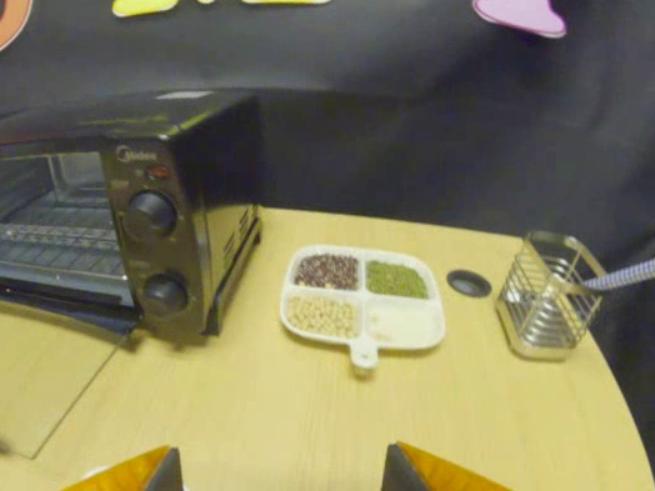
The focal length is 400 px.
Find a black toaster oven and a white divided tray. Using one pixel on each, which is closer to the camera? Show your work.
Black toaster oven: pixel (84, 205), depth: about 47.5 cm
White divided tray: pixel (395, 320), depth: about 35.9 cm
Depths: 35.9 < 47.5
Closer: white divided tray
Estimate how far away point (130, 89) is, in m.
0.538
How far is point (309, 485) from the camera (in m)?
0.236
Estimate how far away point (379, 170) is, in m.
0.597
